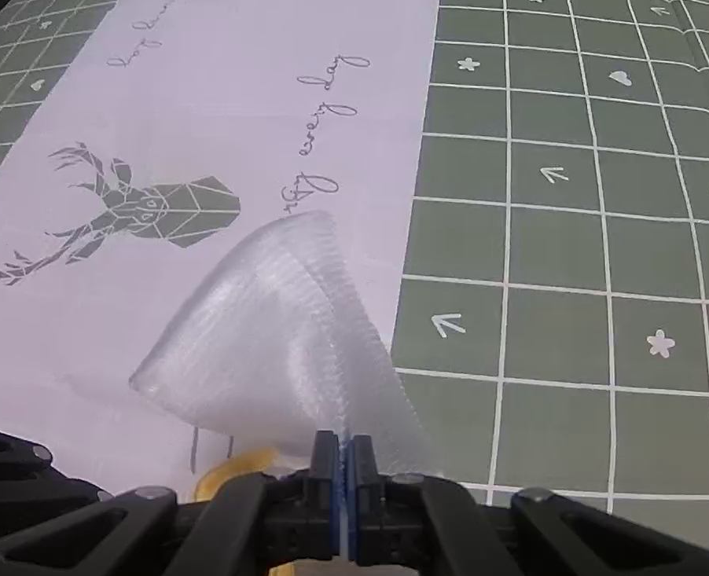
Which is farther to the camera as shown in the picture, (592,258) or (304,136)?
(304,136)

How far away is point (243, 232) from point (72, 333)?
0.104 metres

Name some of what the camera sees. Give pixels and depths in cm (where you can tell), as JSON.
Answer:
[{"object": "white runner", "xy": [260, 78], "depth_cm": 36.9}, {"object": "yellow cloth", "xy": [237, 460]}, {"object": "tablecloth", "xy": [629, 172], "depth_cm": 29.2}, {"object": "translucent white mesh", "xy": [275, 330]}]

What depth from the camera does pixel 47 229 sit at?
1.065 feet

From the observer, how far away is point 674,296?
25.0cm

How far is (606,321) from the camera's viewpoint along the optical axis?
24.9 centimetres

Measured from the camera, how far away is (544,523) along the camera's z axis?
7.9 cm

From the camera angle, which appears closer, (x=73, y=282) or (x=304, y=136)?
(x=73, y=282)

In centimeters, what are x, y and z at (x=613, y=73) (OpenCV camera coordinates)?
(16.7, -13.9, 33.7)

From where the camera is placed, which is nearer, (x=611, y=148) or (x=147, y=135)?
(x=611, y=148)

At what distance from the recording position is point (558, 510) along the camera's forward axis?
85 millimetres

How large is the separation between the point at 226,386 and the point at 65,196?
253 millimetres

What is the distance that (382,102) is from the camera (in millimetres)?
342

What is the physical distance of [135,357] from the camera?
269mm

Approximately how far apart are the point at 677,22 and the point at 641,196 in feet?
0.648

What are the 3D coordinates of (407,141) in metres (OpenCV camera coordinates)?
(0.029, -0.081, 0.321)

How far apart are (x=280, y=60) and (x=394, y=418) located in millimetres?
300

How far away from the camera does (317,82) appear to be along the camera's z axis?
359mm
